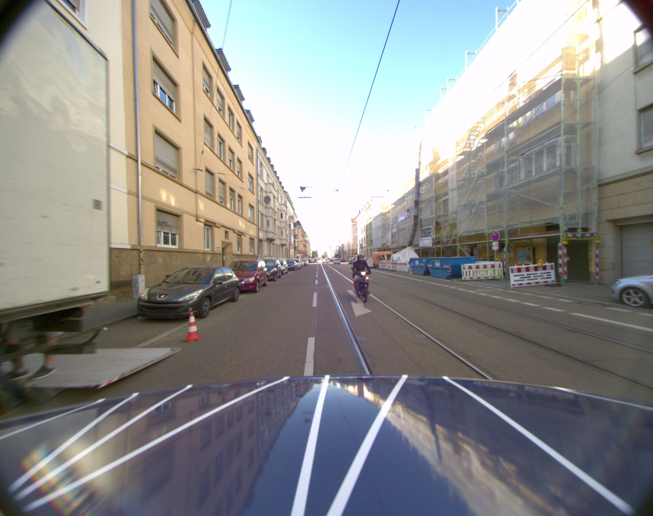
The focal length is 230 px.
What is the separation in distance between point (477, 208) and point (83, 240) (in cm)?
1906

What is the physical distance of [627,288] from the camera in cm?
673

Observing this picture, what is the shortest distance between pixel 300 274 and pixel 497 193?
58.9ft

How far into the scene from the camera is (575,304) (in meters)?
7.79

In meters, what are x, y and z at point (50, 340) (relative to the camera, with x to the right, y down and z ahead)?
(-2.84, 0.81, 2.35)

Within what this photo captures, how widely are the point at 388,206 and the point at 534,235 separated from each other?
1252 inches

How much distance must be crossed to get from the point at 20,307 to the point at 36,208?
2.76 ft

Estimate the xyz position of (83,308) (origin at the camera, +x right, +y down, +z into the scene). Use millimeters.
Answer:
(-2577, 508, 2413)

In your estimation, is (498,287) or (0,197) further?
(498,287)

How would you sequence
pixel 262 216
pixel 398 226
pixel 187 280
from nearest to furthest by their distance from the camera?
pixel 187 280
pixel 262 216
pixel 398 226

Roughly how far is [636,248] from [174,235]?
2100 centimetres

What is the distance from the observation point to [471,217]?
1649 centimetres

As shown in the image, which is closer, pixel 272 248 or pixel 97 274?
pixel 97 274

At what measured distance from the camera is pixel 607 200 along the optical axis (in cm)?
1021

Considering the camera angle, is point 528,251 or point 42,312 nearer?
point 42,312

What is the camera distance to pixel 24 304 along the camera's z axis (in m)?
1.91

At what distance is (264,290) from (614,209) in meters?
16.8

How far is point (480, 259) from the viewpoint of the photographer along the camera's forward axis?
51.8 feet

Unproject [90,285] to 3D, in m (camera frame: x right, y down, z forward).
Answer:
(-2.59, 0.27, 2.50)

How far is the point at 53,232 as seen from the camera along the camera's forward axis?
2126 millimetres

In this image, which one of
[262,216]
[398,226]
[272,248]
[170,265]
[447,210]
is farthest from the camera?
[272,248]

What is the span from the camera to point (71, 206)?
2.30 meters

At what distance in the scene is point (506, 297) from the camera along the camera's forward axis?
920cm
